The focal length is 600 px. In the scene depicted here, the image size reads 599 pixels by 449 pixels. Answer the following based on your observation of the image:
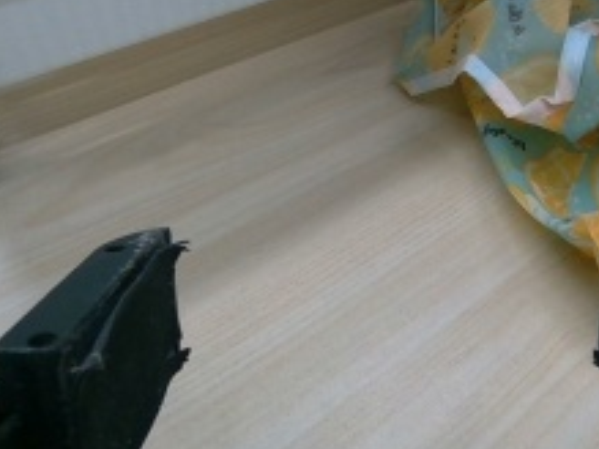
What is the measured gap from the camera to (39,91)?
301mm

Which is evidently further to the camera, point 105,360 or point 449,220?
point 449,220

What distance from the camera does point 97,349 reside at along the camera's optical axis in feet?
0.23

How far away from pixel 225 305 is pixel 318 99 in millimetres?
132

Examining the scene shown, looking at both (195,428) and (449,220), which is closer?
(195,428)

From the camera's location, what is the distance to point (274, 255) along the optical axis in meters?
0.21

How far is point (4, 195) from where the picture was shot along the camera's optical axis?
0.796 feet

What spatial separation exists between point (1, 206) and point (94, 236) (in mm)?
45

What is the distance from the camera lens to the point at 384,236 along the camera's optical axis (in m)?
0.22

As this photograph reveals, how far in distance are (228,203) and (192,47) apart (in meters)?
0.14

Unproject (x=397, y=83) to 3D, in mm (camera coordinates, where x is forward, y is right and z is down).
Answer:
(299, 51, -72)

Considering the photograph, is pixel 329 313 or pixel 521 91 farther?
pixel 521 91

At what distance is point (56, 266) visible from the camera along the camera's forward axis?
21.2 centimetres

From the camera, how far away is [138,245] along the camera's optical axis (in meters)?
0.09

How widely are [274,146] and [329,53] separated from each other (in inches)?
3.56

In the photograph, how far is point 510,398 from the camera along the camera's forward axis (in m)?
0.17

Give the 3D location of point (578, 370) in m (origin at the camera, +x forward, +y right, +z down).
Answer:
(0.173, 0.084, 0.044)
